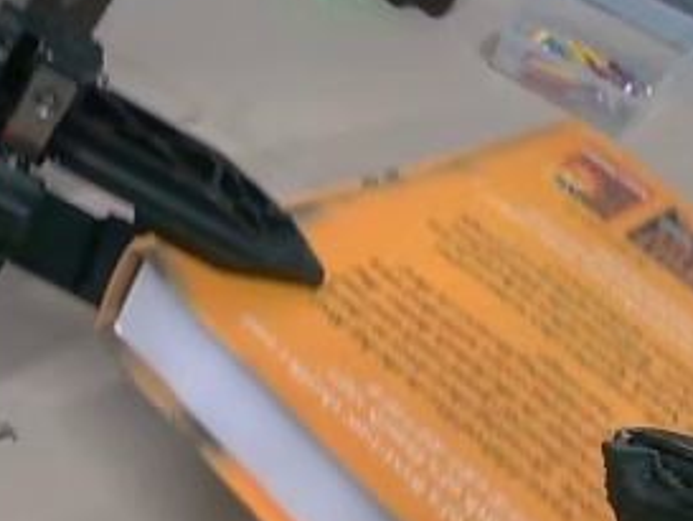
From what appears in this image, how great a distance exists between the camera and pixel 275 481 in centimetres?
25.0

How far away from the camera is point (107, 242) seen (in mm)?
261

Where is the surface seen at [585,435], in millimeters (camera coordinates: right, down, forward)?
(63, 47, 279)

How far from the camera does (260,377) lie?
24.7 cm

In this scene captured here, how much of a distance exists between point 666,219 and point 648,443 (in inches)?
12.24

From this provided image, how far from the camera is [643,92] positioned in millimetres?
634

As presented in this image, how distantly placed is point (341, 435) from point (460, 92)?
36.8 cm

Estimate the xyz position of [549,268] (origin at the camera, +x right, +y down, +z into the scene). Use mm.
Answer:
(63, 3, 337)

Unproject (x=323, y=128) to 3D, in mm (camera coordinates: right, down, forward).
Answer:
(-13, -63, 495)

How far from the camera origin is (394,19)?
0.622m

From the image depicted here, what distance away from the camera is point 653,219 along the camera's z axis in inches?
15.44

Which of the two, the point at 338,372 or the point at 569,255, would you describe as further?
the point at 569,255

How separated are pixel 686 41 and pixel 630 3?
0.129ft

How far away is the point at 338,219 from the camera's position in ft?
1.014

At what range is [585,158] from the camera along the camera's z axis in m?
0.408

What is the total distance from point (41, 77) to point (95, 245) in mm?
51

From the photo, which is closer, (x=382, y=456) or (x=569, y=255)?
(x=382, y=456)

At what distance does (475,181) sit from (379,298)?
8.7 cm

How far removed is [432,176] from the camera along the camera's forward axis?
34.9 centimetres

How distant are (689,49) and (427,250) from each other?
1.271 ft
